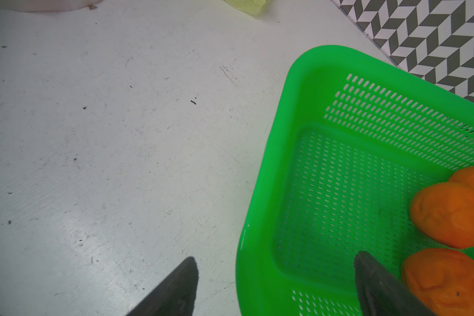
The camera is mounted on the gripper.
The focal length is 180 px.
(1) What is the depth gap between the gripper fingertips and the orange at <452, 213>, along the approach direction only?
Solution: Approx. 99 mm.
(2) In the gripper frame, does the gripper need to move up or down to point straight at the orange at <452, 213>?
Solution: Down.
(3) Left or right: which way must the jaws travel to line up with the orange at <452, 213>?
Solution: right
